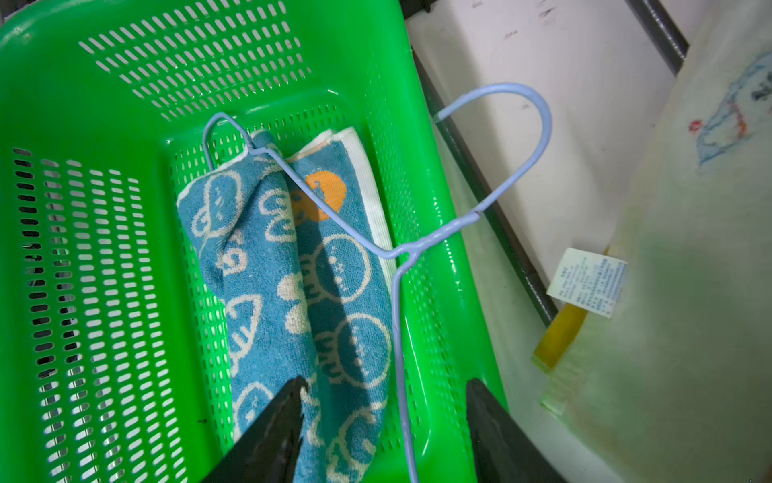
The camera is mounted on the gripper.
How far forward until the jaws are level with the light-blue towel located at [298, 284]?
~9.0cm
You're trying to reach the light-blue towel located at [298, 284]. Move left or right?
Left
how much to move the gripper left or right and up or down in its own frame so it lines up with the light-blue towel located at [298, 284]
Left by 6.0cm, down by 2.1cm
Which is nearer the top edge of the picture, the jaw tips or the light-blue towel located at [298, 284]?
The light-blue towel located at [298, 284]
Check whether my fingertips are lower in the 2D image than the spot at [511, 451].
No
